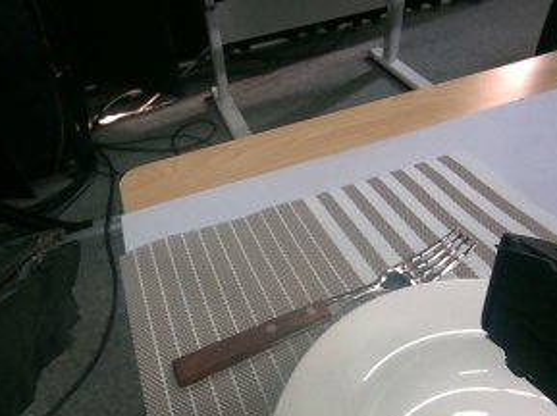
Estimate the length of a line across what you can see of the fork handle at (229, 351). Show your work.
Physical size ~ 9.8 cm
Edge pixels: (174, 375), (328, 309)
Apparent size = sqrt((328 - 174)**2 + (375 - 309)**2) = 168 px
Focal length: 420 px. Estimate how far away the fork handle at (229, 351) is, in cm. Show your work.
Depth = focal length * physical size / apparent size = 420 * 9.8 / 168 = 24.5 cm
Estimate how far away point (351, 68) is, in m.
1.756
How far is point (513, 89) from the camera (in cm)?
44.9
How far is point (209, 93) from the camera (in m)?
1.754
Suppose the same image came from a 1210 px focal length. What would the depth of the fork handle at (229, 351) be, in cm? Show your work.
Depth = focal length * physical size / apparent size = 1210 * 9.8 / 168 = 70.6 cm
